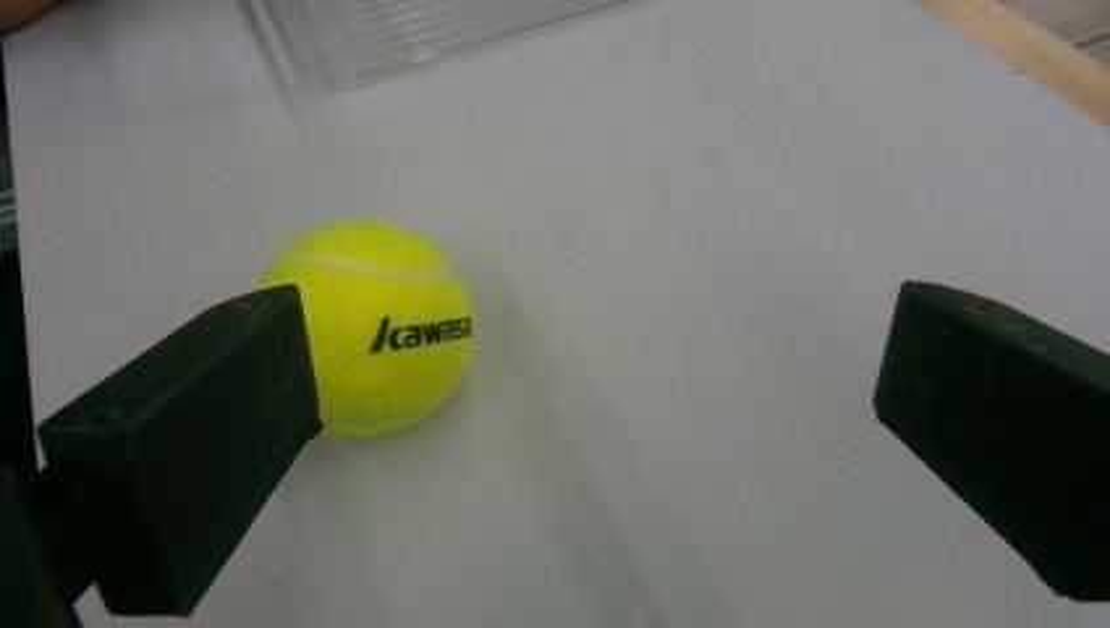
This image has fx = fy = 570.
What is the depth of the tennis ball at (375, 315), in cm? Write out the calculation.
Physical size ≈ 6.2 cm
Edge pixels: (335, 222), (420, 416)
Size in pixels = √((420 - 335)² + (416 - 222)²) = 212 px
Distance = focal length · physical size / size in pixels = 570 · 6.2 / 212 = 16.7 cm
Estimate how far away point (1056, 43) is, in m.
0.349
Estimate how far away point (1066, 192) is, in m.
0.267
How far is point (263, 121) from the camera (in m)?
0.275
